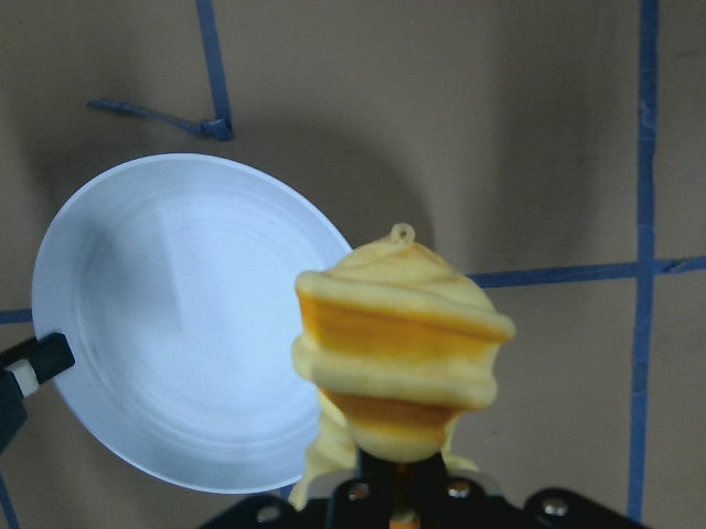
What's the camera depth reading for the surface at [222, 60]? I'd estimate 12 in.
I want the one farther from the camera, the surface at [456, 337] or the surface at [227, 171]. The farther one is the surface at [227, 171].
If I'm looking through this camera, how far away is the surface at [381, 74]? Maybe 12 in.
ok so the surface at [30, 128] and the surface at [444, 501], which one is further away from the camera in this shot The surface at [30, 128] is deeper.
